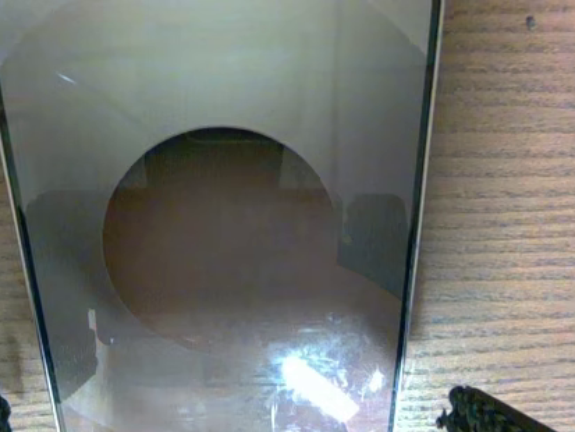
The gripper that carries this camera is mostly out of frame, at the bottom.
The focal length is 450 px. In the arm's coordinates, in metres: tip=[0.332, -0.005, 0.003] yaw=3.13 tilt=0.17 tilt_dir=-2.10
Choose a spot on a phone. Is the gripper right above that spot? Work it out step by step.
Phone: at (213, 124)
Spot straight below the gripper: (225, 383)
Error right in the image ≈ -0.003 m
Error up in the image ≈ 0.058 m
Image right, in the arm's axes = (cos(yaw), sin(yaw)) = (cos(3.13), sin(3.13)) = (-1.000, 0.012)
Image up, in the arm's axes = (-sin(yaw), cos(yaw)) = (-0.012, -1.000)
Move = error right × image right + error up × image up = -0.003 × (-1.000, 0.012) + 0.058 × (-0.012, -1.000) = (0.002, -0.058) m
New position = tip + move = (0.332, -0.005) + (0.002, -0.058) = (0.334, -0.063) m
Distance to move = √(0.002² + (-0.058)²) = 0.058 m
Lined up (within 0.02 m)? 0.058 ≥ 0.02, so no
